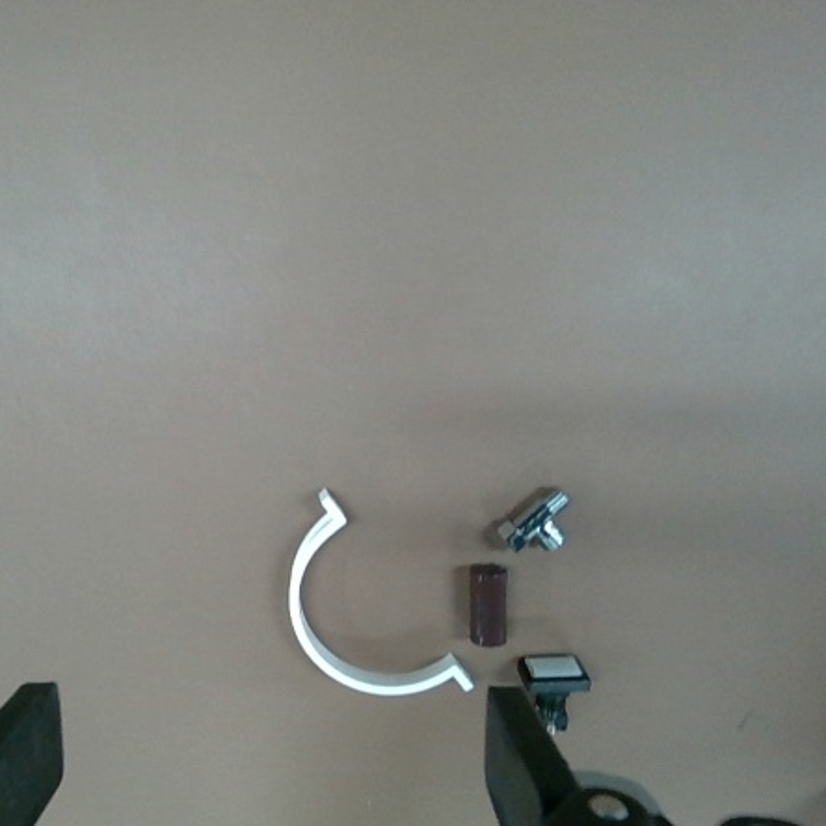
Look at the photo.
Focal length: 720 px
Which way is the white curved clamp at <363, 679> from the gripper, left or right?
right
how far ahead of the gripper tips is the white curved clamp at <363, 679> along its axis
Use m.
~0.412 m
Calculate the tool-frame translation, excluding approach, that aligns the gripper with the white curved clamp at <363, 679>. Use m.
0.047 m to the right, then 0.159 m down
